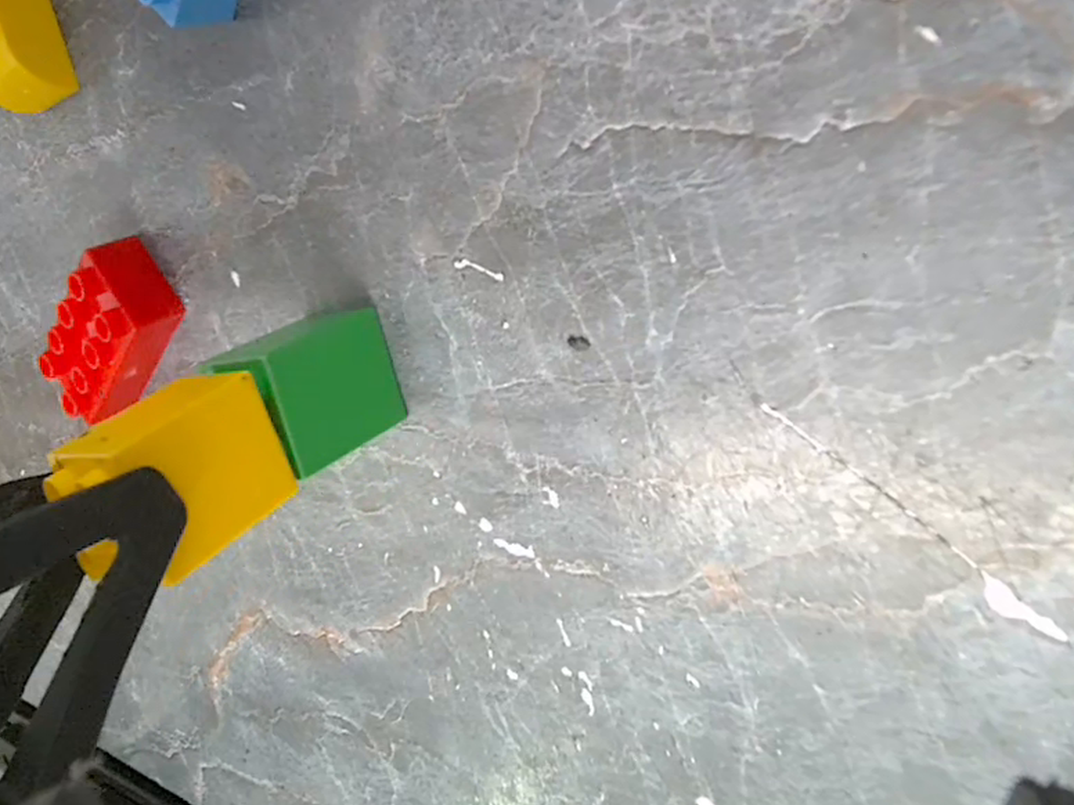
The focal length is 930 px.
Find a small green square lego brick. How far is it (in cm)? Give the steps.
Location: (321, 364)
Endpoints: (286, 329), (340, 459)
Apparent span = sqrt((340 - 286)^2 + (459 - 329)^2) = 141 px
Real span ≈ 3.5 cm
Distance = focal length * real span / apparent span = 930 * 3.5 / 141 = 23.1 cm
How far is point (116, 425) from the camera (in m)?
0.217
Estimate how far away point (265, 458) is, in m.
0.225
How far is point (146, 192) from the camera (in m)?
0.306
